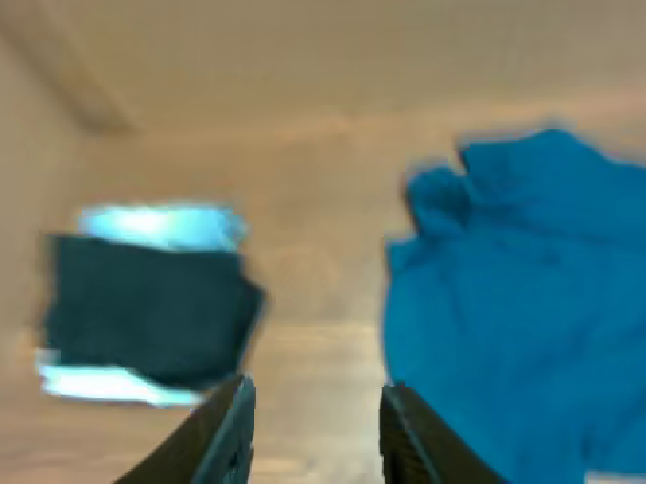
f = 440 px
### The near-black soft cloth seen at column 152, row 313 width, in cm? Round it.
The near-black soft cloth seen at column 152, row 313 is approximately 15cm in width.

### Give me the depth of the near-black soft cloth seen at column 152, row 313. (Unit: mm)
In this image, the depth of the near-black soft cloth seen at column 152, row 313 is roughly 535mm.

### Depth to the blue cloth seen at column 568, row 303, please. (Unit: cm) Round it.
In camera coordinates, the blue cloth seen at column 568, row 303 has a depth of 53cm.

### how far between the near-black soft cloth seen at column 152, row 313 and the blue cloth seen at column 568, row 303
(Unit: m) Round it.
The vector from the near-black soft cloth seen at column 152, row 313 to the blue cloth seen at column 568, row 303 has a length of 0.51m.

